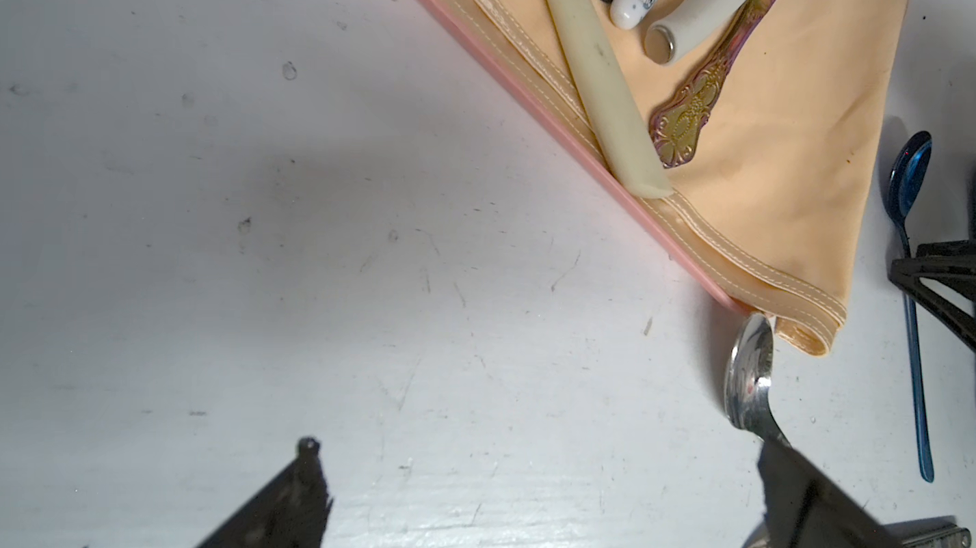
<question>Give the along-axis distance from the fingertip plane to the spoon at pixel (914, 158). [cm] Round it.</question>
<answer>22 cm or so.</answer>
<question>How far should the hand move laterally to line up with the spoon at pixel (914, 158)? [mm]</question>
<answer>Around 240 mm to the right.</answer>
